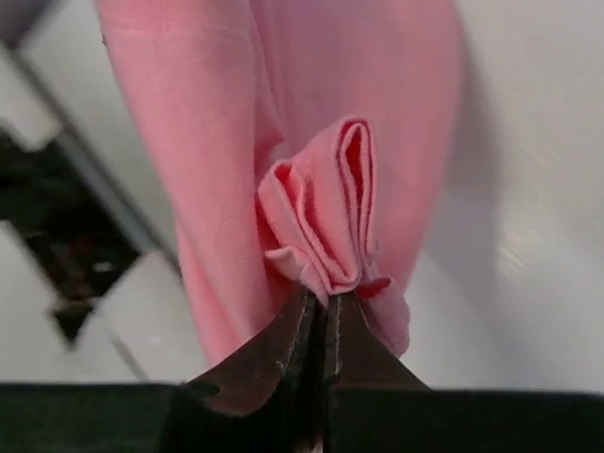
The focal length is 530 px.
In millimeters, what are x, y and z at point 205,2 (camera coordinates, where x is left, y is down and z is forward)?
(28, -67, 159)

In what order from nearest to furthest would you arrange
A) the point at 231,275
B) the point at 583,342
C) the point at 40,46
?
the point at 231,275 < the point at 583,342 < the point at 40,46

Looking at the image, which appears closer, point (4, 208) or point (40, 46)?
point (4, 208)

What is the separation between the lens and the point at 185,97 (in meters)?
0.156

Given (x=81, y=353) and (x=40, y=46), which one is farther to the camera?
(x=40, y=46)

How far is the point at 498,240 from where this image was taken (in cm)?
41.1

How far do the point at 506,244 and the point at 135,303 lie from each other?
363 millimetres

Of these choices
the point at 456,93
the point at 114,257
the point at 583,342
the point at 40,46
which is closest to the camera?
the point at 583,342

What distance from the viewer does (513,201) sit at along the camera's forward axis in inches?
16.21

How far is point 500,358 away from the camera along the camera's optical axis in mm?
397

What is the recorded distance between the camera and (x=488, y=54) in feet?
1.445

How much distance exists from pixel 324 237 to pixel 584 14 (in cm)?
39.8

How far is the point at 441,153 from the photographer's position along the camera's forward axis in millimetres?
423

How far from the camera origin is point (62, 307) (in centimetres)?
58.5

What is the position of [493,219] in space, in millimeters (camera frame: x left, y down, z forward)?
(-156, -6, 416)

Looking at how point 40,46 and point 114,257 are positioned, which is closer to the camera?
point 114,257

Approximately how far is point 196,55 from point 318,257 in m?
0.071

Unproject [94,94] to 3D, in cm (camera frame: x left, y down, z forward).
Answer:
(24.0, -15.3, 62.9)

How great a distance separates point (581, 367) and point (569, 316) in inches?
1.49

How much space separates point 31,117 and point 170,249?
0.269 meters

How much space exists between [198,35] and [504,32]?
36.4cm

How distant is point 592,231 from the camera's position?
383mm

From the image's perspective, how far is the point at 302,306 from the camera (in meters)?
0.121
